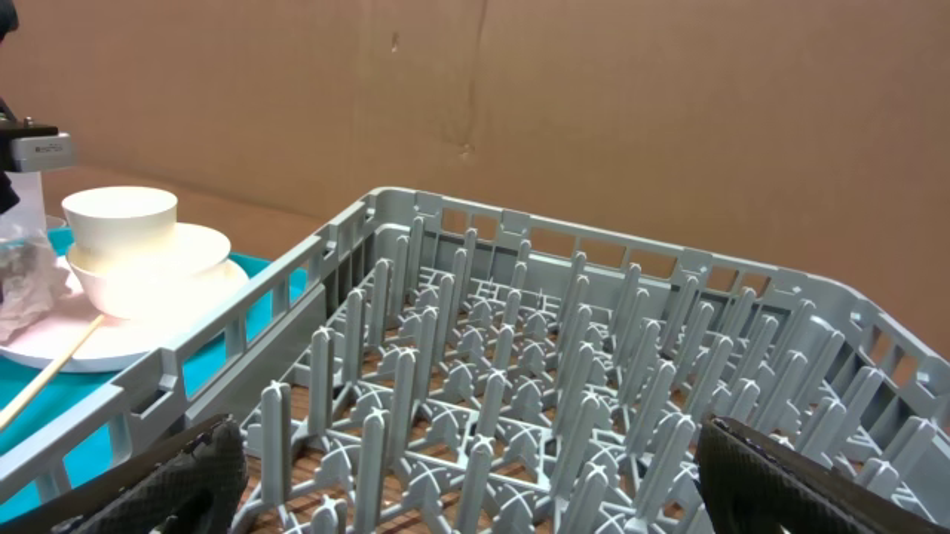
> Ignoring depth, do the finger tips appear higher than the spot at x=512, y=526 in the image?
Yes
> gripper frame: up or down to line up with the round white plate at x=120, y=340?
down
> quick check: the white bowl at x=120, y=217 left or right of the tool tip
left
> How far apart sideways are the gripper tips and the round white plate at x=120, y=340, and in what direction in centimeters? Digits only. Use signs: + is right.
-25.0
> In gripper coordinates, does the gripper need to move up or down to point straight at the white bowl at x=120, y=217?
down
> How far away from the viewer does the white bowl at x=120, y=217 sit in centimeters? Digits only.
36.3
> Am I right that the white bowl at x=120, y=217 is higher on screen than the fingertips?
Yes
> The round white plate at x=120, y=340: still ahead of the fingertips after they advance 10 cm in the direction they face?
Yes
